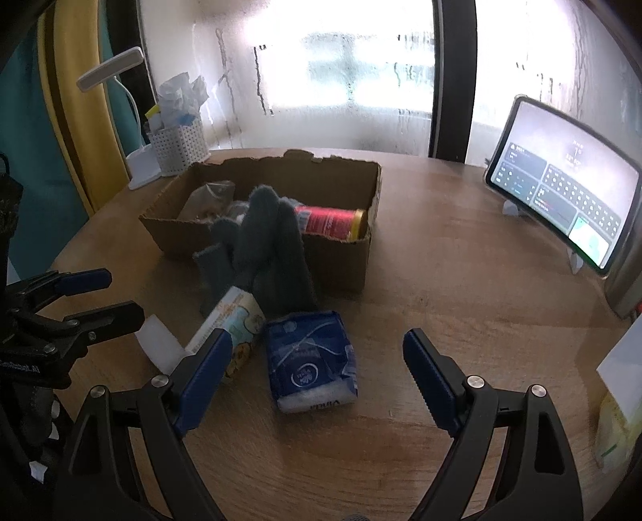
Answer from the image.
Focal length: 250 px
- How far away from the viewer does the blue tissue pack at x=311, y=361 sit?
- The blue tissue pack at x=311, y=361 sits about 159 millimeters away.
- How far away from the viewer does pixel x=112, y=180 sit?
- Pixel x=112, y=180 sits about 421 millimeters away.
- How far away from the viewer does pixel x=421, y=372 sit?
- Pixel x=421, y=372 sits about 87 millimeters away.
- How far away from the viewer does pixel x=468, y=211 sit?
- Pixel x=468, y=211 sits about 282 millimeters away.
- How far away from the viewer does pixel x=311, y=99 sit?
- Pixel x=311, y=99 sits about 440 millimeters away.
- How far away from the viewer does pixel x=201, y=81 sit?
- Pixel x=201, y=81 sits about 365 millimeters away.
